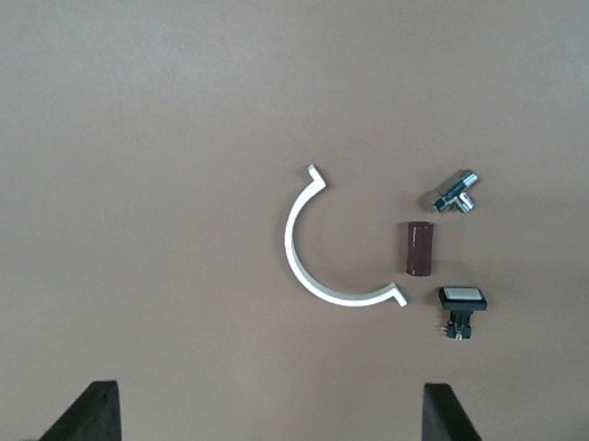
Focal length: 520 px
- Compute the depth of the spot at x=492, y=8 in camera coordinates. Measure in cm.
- Depth: 55.7 cm.
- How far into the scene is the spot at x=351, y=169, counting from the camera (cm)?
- Roughly 60.6 cm from the viewpoint.
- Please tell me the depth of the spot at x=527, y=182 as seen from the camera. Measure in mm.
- About 593 mm from the camera.
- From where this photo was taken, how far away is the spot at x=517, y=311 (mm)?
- It's 626 mm away.
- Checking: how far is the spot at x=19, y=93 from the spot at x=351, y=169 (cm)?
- My estimate is 40.7 cm.
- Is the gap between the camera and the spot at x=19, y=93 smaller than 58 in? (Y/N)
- Y.
